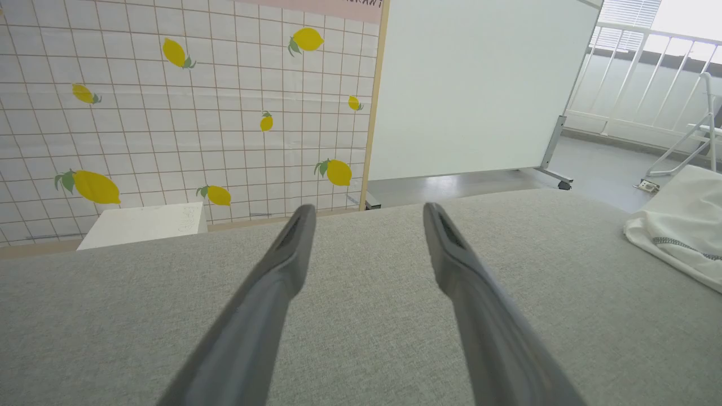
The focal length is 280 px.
Which object, the railing @ (636, 57) or the lemon-print wall @ (168, 113), has more distance to the camera? Return JSON.
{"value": "railing"}
Which object, the white panel @ (479, 85) or the white box @ (140, 226), has more distance to the camera? Return JSON.
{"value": "white panel"}
Which object, the spot at pixel (199, 95) or the spot at pixel (441, 252), has more distance to the camera? Return JSON.
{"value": "spot at pixel (199, 95)"}
Which object, the spot at pixel (612, 153) or the spot at pixel (608, 170), has more distance to the camera? Return JSON.
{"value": "spot at pixel (612, 153)"}
Which object, the spot at pixel (428, 121) or the spot at pixel (596, 184), has more distance to the camera? Return JSON.
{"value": "spot at pixel (596, 184)"}
